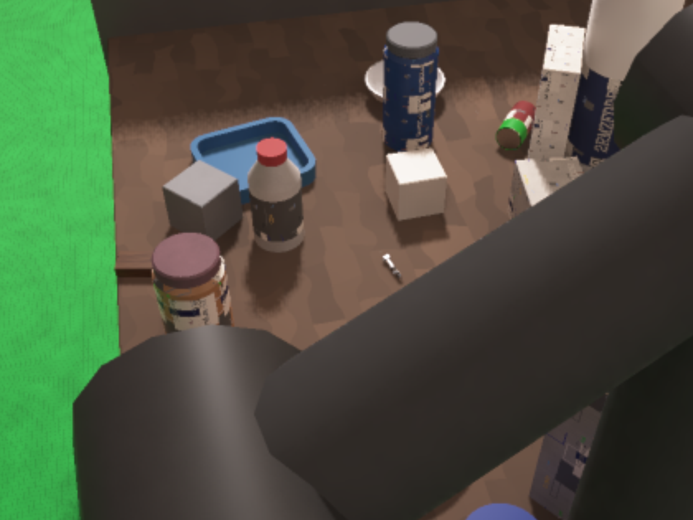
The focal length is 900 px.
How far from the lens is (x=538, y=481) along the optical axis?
28.70 inches

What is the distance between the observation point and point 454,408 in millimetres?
255

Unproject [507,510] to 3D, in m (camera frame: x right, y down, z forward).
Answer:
(0.131, 0.203, 0.723)

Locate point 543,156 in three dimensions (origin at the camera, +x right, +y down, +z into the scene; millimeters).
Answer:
(213, -112, 968)

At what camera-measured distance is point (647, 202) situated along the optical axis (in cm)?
26.9

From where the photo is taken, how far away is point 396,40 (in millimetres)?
995

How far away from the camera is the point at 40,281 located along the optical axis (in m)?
2.011

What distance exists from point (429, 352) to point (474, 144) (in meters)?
0.868

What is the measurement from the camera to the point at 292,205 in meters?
0.932

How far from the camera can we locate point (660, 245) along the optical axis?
0.264 m

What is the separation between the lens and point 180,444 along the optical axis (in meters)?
0.250

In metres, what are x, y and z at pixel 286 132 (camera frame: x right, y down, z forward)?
(-0.073, -0.155, 1.105)

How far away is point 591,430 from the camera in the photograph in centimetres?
64.4
